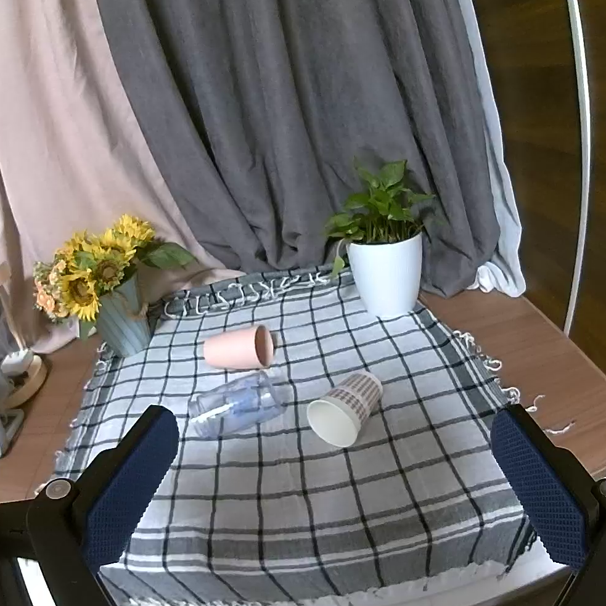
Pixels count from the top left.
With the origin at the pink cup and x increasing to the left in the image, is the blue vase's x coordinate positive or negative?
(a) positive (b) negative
a
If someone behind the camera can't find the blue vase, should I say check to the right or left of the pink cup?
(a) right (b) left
b
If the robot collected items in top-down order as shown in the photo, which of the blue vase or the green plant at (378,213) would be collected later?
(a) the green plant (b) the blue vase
b
